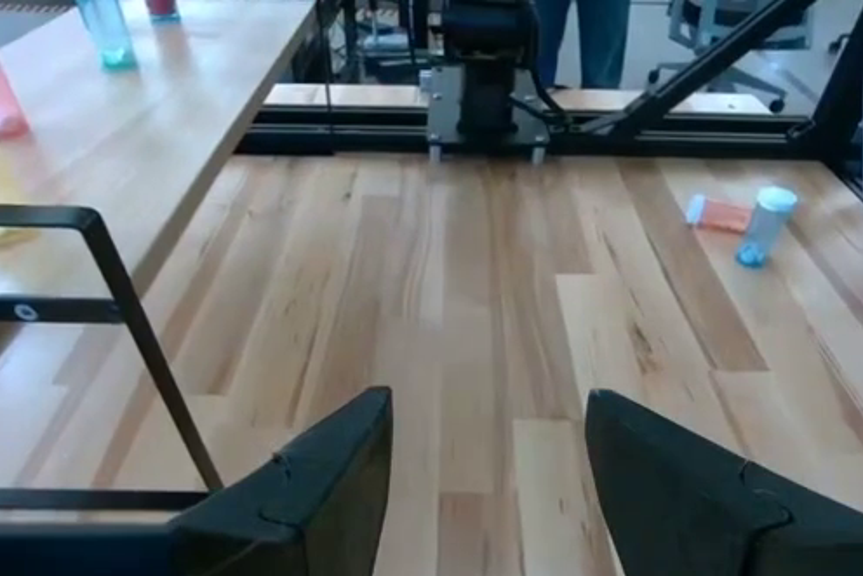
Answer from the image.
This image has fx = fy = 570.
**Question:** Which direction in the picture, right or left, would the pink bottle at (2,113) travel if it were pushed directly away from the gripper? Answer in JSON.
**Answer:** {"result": "left"}

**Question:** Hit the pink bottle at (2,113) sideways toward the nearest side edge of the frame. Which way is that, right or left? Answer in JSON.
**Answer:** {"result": "left"}

